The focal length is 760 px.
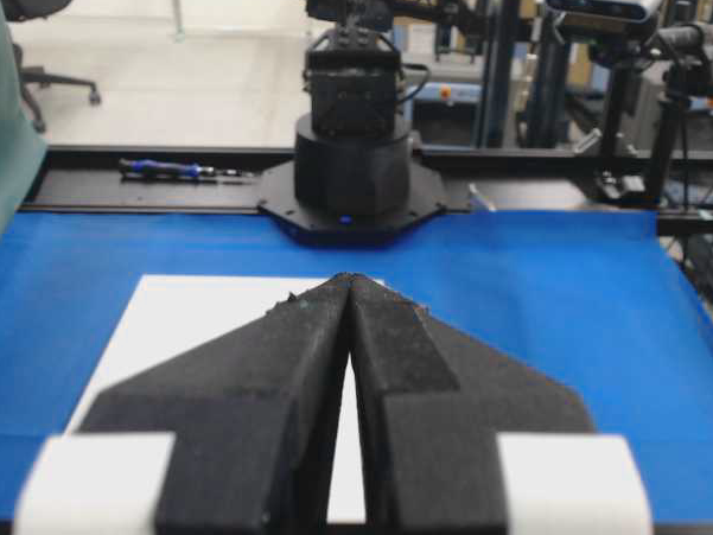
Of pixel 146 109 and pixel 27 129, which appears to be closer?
pixel 27 129

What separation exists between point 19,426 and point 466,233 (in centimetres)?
70.9

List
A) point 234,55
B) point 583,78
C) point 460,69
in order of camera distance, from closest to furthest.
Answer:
point 460,69 → point 583,78 → point 234,55

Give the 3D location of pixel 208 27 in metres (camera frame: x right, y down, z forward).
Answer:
(-0.909, -1.469, 4.610)

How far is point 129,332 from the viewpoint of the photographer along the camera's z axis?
0.12 metres

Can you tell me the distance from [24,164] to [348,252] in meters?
0.40

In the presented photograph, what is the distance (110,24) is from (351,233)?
475.1cm

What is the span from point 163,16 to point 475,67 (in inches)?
103.80

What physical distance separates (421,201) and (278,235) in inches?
6.31

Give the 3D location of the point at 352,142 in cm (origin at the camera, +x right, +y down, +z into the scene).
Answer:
(-0.4, -12.3, 74.3)

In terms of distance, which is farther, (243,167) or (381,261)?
(243,167)

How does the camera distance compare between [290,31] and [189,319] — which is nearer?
[189,319]

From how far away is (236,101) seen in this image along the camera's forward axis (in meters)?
3.73

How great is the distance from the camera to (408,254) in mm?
742

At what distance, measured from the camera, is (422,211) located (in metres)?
0.79

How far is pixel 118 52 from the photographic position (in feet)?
14.55

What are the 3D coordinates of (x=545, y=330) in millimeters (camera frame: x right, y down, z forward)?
(33, 11, 135)

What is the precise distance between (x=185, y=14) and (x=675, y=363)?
4856mm

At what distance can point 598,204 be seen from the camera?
85.6cm

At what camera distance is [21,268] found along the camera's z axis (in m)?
0.71

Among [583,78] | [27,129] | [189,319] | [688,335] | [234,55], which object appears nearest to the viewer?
[189,319]

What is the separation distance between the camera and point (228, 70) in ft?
13.63

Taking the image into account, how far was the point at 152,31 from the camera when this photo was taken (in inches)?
189.93
